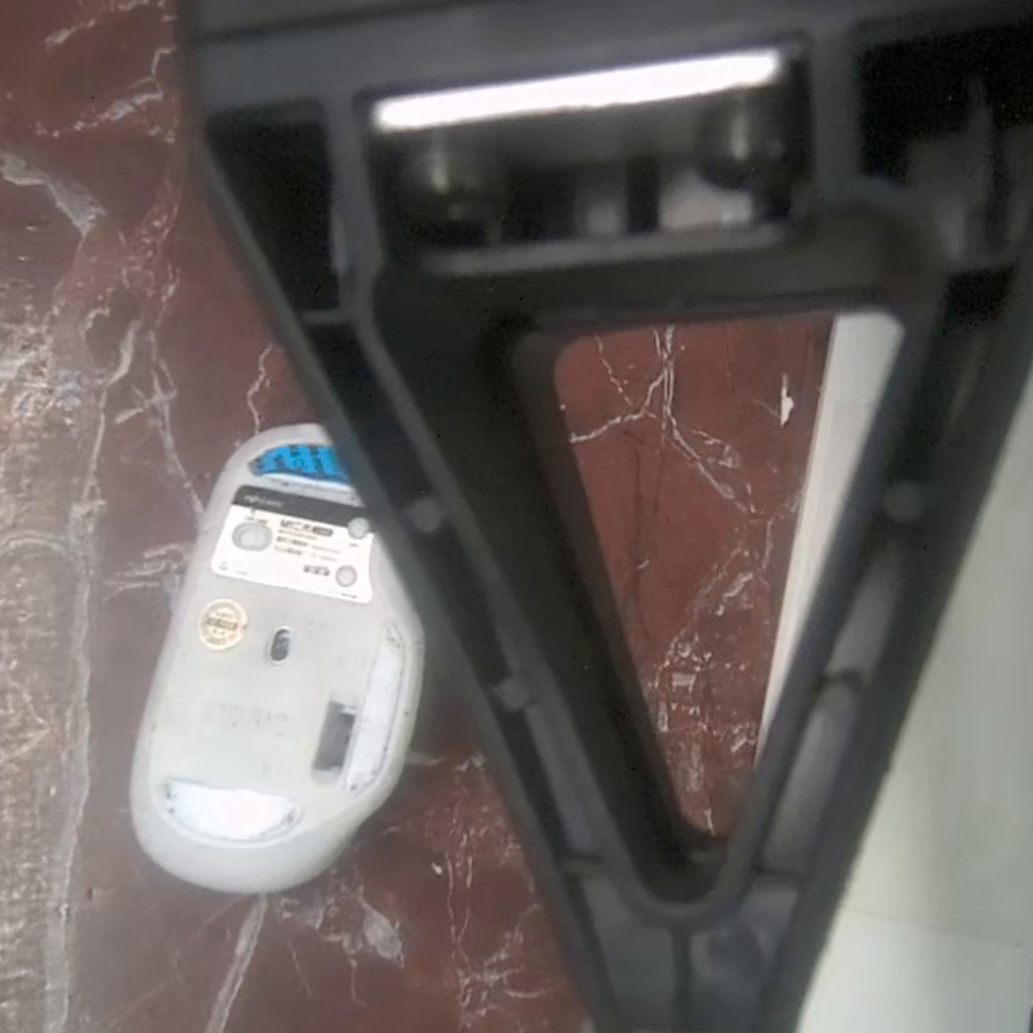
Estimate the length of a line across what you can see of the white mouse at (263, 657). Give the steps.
Physical size ≈ 6.5 cm
Endpoints: (167, 630), (419, 701)
Size in the image = sqrt((419 - 167)^2 + (701 - 630)^2) = 262 px
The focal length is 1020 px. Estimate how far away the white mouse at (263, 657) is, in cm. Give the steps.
Distance from the camera = focal length * physical size / size in the image = 1020 * 6.5 / 262 = 25.3 cm
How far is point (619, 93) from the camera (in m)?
0.063
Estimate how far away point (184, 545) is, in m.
0.283
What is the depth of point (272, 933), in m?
0.273
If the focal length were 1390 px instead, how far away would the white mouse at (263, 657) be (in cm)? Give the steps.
Distance from the camera = focal length * physical size / size in the image = 1390 * 6.5 / 262 = 34.5 cm
